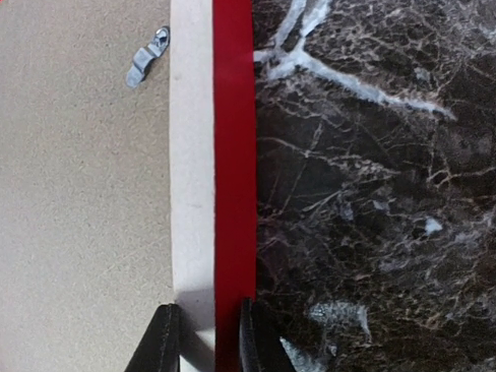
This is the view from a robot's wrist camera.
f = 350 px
Pointing the fingers straight at the small metal turn clip at pixel (146, 55) calls for a shift of two centimetres to the left and six centimetres up.
To be level with the small metal turn clip at pixel (146, 55), the gripper must still advance six centimetres.
